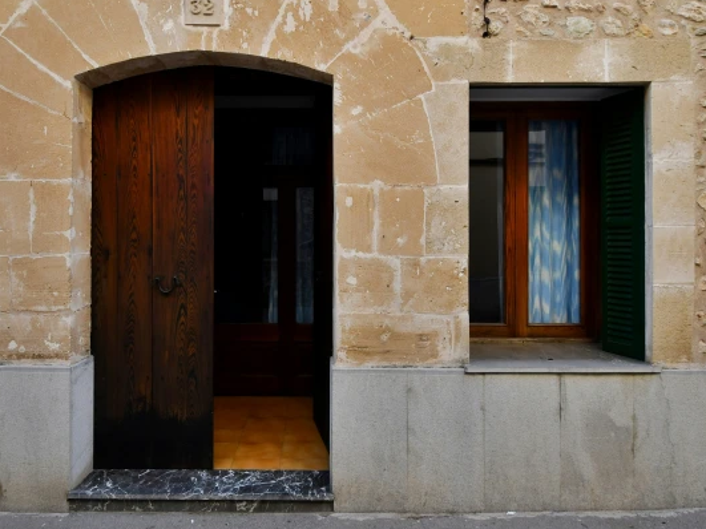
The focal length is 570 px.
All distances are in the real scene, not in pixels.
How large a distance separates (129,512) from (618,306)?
3.49m

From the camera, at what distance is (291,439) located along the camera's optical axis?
182 inches

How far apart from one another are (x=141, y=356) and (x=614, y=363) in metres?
3.17

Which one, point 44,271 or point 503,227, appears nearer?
point 44,271

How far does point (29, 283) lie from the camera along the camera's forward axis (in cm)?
352

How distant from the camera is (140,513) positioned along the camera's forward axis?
3564mm

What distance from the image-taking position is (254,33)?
355 cm

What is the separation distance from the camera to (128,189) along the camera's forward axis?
3.88 m

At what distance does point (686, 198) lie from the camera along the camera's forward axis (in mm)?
3746

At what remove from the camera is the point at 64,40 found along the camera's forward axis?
11.4 ft

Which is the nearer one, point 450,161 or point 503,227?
point 450,161

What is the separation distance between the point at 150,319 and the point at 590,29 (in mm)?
3493

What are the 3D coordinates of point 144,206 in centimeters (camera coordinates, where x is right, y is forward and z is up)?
(-146, 389, 40)

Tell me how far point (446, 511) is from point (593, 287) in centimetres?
196

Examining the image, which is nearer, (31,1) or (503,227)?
(31,1)

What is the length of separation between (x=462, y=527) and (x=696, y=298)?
6.73ft

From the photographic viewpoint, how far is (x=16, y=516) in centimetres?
351

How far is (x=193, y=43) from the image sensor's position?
3516mm

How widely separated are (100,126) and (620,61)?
137 inches

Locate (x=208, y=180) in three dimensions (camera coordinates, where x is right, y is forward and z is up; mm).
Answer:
(-1018, 3914, 591)

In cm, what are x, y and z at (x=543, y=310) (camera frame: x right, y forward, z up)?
(143, 447, -34)
